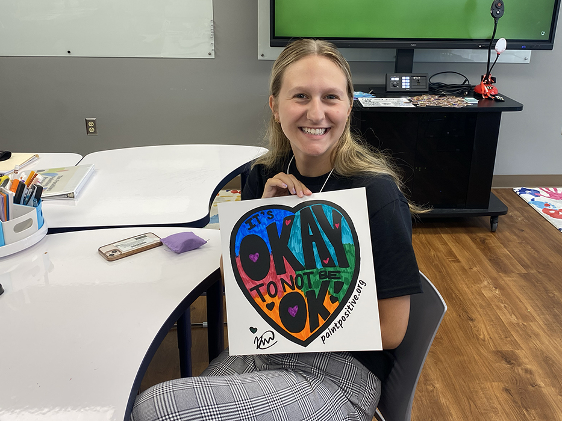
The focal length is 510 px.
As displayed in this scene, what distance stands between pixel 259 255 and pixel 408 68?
2442mm

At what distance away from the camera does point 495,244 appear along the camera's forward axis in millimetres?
2778

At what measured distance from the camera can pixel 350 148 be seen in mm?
1141

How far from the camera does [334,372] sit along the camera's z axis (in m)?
0.99

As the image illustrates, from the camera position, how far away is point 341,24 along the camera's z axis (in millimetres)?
2995

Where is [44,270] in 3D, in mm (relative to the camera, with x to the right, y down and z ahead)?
(-501, 127, 1107)

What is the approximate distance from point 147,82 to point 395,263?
2.70 m

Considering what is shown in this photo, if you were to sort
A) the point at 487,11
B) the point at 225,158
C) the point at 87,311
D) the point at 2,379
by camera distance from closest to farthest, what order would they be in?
the point at 2,379 → the point at 87,311 → the point at 225,158 → the point at 487,11

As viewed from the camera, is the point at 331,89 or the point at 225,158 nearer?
the point at 331,89

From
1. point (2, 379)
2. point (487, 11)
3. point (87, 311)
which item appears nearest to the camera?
point (2, 379)

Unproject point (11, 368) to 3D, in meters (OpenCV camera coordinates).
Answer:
(-0.42, 0.24, 0.80)

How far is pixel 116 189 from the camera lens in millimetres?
1581

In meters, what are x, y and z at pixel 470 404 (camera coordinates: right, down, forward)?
(0.61, 0.63, 1.64)

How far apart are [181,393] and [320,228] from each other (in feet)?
1.29

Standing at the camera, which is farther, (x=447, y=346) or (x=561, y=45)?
(x=561, y=45)

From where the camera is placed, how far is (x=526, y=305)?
219 cm

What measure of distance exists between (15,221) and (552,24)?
3.01 meters

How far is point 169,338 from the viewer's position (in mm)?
1974

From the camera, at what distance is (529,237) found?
2840 millimetres

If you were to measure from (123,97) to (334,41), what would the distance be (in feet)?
4.50

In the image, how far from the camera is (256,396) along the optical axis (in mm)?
908

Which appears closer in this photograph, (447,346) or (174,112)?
(447,346)

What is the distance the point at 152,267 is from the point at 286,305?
33 centimetres
